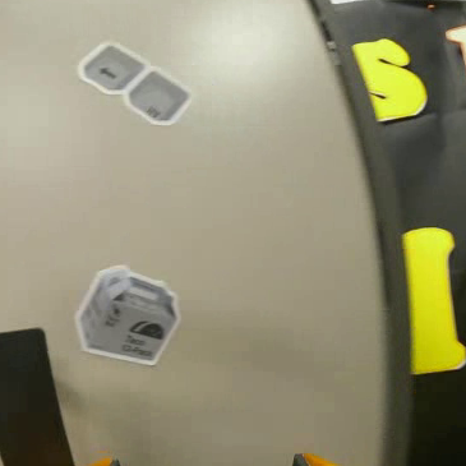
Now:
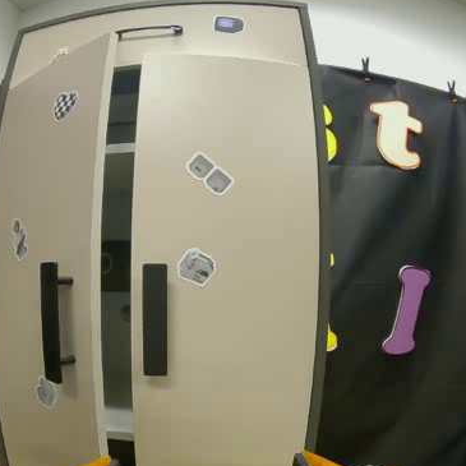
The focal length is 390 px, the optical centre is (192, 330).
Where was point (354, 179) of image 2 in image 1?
[457, 129]
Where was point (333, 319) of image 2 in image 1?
[458, 319]
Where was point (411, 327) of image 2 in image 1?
out of view
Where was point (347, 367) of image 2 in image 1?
out of view
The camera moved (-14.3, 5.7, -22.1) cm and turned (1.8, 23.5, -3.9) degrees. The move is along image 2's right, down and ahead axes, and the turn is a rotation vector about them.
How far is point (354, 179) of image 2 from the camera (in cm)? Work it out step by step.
Same point in image 1: (457, 129)
Lens distortion: too large to triangulate
Depth by eye: about 94.0 cm
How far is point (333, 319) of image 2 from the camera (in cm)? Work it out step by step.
Same point in image 1: (458, 319)
Lens distortion: too large to triangulate
Depth by eye: about 102.1 cm
